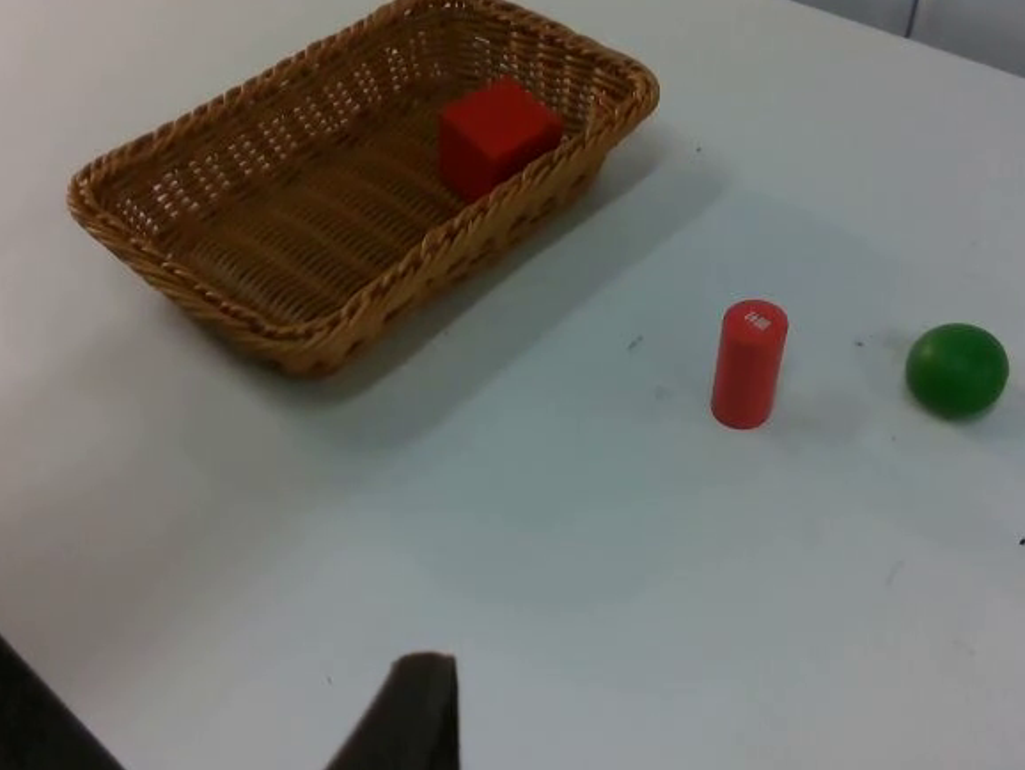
Of the green ball and the red cube @ (497, 133), how many sit further right in the photo than the red cube @ (497, 133): none or one?
=> one
If y coordinates were measured upward from the bottom edge of the photo, which of the red cube @ (497, 133) or the green ball would have the smaller y?
=> the green ball
If I want to set a napkin beside the green ball on the side facing the red cylinder @ (747, 362), which side of the green ball is that in the image, left or right?
=> left
If you stuck a marker halfway between the red cube @ (497, 133) and the red cylinder @ (747, 362), which side of the marker would the red cube @ (497, 133) be on, right or left?
=> left
